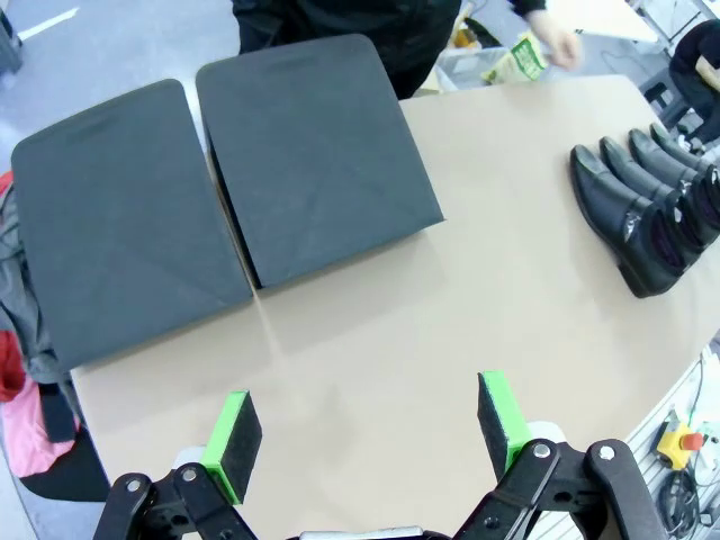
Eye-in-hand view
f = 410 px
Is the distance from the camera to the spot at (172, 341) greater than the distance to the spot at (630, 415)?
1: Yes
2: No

2: No

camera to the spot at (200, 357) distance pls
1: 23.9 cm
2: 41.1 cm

2: 41.1 cm

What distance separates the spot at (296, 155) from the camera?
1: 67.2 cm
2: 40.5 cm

2: 40.5 cm

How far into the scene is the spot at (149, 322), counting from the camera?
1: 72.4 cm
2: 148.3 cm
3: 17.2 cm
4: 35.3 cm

4: 35.3 cm

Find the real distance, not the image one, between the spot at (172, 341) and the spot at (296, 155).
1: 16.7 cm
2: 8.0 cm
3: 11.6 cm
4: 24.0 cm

4: 24.0 cm

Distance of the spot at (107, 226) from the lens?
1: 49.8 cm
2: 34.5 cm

2: 34.5 cm

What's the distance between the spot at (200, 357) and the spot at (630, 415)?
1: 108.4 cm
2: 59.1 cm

2: 59.1 cm

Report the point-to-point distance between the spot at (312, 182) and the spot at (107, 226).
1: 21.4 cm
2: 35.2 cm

1: 21.4 cm

